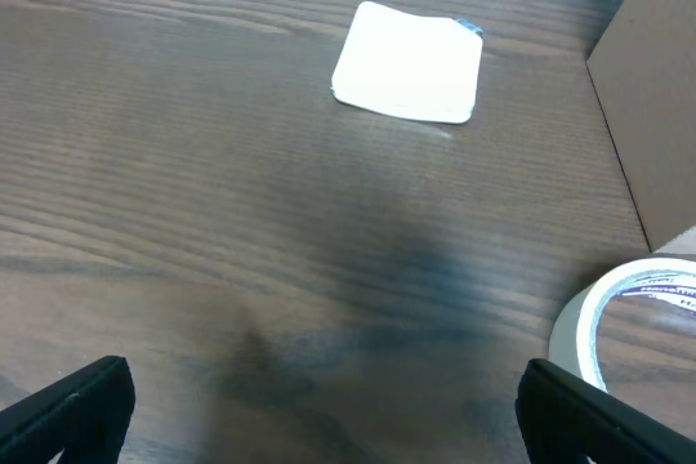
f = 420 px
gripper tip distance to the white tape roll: 16.8 cm
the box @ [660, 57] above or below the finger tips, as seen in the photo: above
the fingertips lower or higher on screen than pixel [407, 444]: higher
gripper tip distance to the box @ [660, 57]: 21.8 cm
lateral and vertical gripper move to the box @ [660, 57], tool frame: 15.8 cm right, then 6.1 cm up
